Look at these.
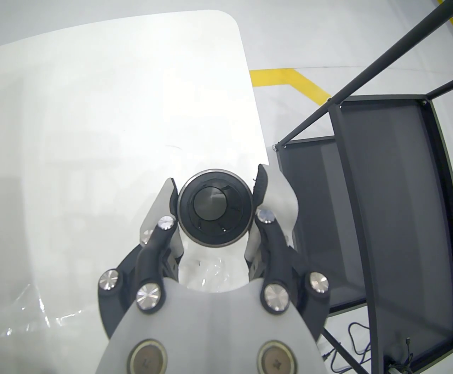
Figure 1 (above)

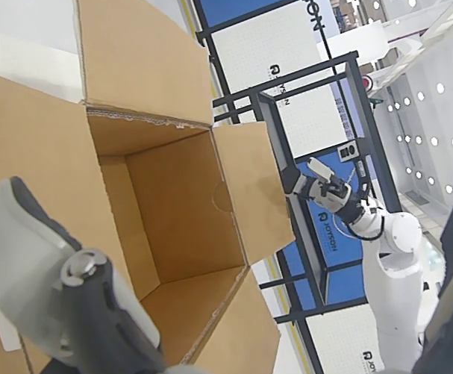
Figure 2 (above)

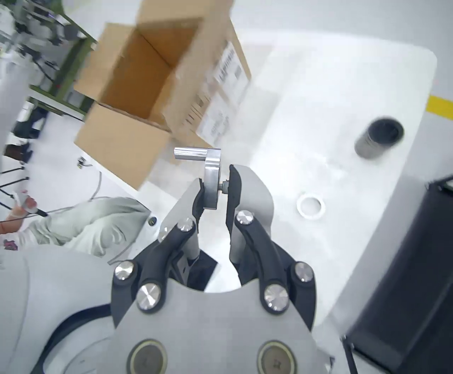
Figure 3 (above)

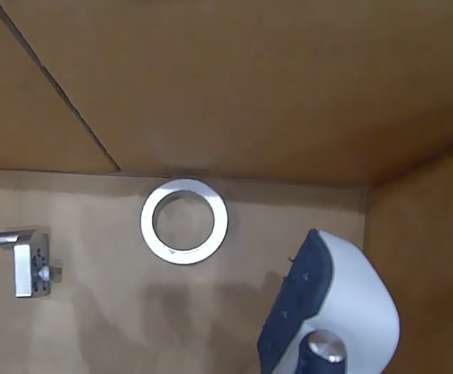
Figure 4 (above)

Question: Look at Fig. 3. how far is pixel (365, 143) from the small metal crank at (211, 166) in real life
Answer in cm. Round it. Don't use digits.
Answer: twenty-nine centimetres

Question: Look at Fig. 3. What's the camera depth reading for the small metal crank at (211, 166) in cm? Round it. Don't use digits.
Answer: twelve centimetres

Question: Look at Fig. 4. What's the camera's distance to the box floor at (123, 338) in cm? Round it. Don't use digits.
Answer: nineteen centimetres

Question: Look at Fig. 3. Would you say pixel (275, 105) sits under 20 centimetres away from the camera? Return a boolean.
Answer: false

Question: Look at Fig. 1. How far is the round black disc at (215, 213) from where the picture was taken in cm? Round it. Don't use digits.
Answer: ten centimetres

